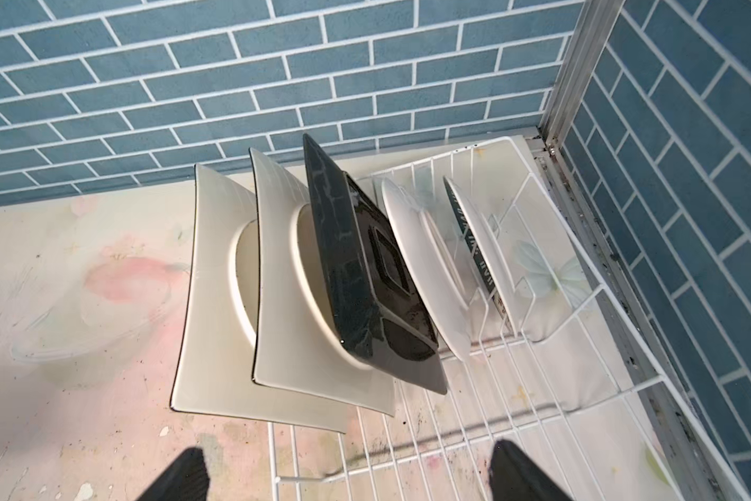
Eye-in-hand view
- What's the sideways correction so the jaws line up with the outermost square plate @ (213, 388) (cm)? No need to be exact. Spell it out.
- Left by nine centimetres
- Please estimate how far the outermost square plate @ (213, 388) lies ahead of the gripper tips along its pointing axis. Use cm. No need to be exact. Spell it out.
- Twelve centimetres
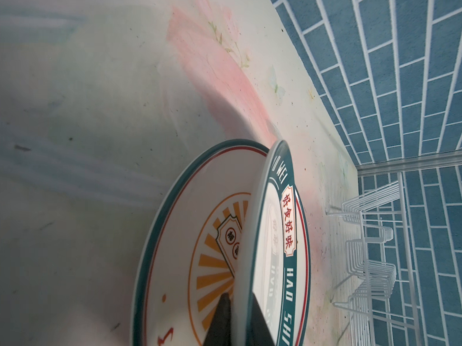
- What's the sideways correction so the jaws line up with the round white plate @ (188, 266) (cm)? No need to be exact. Spell it out.
- Left by three centimetres
- Please estimate how far the round white plate @ (188, 266) lies ahead of the gripper tips along its pointing axis. Use cm. No need to be exact. Spell it out.
- Three centimetres
